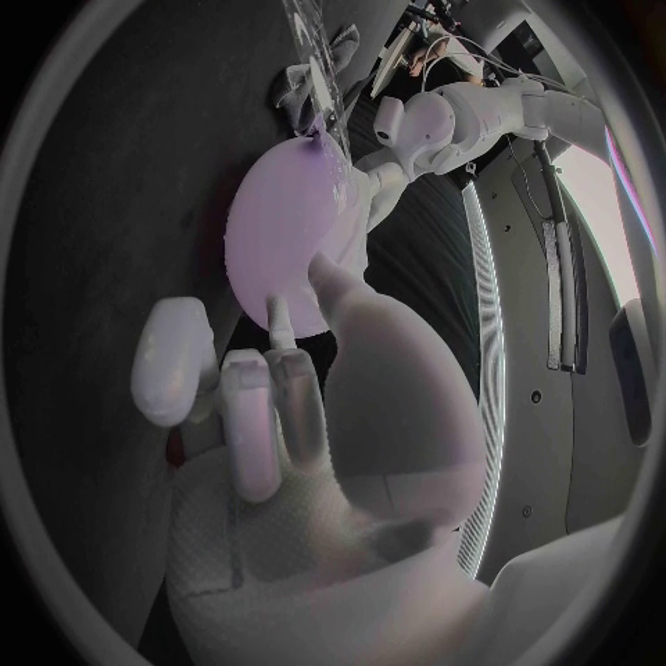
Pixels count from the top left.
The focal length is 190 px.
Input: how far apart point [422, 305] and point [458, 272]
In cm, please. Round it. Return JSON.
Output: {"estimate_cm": 63}
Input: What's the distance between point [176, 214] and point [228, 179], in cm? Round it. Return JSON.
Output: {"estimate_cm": 6}
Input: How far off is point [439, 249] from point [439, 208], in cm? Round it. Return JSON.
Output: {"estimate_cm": 46}
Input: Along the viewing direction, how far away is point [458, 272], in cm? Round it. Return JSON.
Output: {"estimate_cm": 128}
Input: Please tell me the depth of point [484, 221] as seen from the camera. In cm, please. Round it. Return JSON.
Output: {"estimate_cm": 147}
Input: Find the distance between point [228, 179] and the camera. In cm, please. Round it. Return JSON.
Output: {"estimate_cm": 13}
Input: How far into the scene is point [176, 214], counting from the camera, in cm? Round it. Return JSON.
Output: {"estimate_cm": 9}
